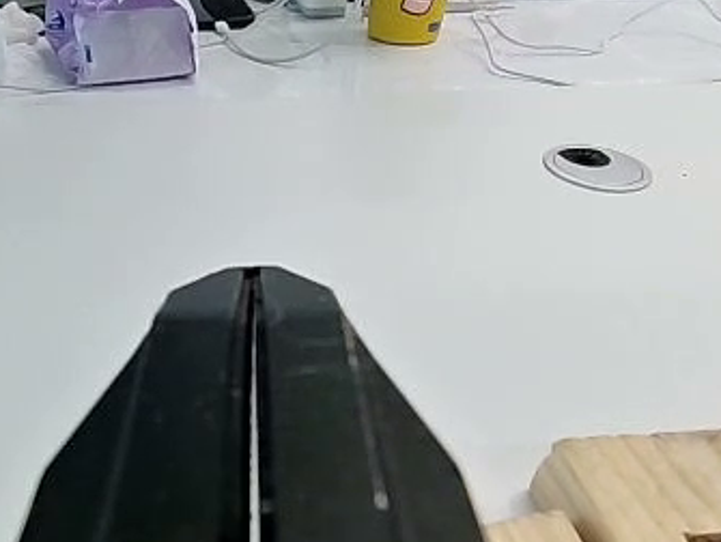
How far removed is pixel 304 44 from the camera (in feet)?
1.951

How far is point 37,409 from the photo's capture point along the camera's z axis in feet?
0.711

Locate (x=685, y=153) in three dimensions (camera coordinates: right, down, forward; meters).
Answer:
(0.198, -0.074, 0.445)

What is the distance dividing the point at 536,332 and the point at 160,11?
361 mm

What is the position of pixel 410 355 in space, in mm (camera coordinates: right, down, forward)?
(18, 33, 263)

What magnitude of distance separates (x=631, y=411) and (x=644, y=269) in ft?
0.319

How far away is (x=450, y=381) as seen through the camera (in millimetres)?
255

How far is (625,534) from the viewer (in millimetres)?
184

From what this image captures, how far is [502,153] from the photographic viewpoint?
1.396 feet

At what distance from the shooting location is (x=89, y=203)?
332 mm

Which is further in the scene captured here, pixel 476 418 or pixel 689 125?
pixel 689 125

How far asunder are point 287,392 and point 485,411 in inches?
7.34

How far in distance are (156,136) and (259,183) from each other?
0.304 feet

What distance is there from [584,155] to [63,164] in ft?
1.041

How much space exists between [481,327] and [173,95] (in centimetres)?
30.9

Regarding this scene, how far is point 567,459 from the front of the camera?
203 millimetres

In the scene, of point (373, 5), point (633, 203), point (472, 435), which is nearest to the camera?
point (472, 435)

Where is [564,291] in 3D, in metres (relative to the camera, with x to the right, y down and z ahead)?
(0.088, 0.009, 0.311)

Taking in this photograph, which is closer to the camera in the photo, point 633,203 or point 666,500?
point 666,500

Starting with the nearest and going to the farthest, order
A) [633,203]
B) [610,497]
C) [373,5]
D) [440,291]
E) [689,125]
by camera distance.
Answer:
[610,497] < [440,291] < [633,203] < [689,125] < [373,5]

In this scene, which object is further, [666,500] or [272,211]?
[272,211]

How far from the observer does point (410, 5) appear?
594 millimetres

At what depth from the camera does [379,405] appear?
6.9cm
